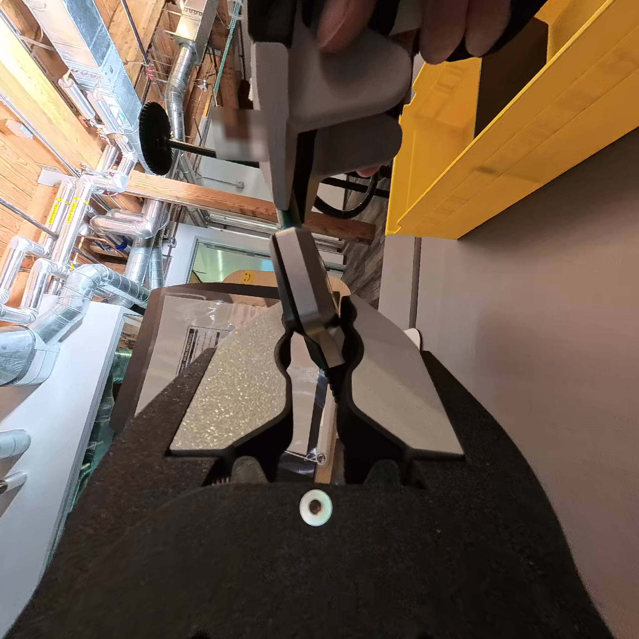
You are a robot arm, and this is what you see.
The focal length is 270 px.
Depth to point (x=415, y=160), please. No need to be exact. 16 inches
At what distance from the camera does point (x=151, y=341) appear? No need to be exact. 18 inches
What's nearer the camera in this picture, point (x=156, y=592) or point (x=30, y=46)? Point (x=156, y=592)
i need the depth for point (x=217, y=197)
No need to be exact. 114 inches
From the camera, how far is point (x=494, y=209)? No need to be exact. 12 inches
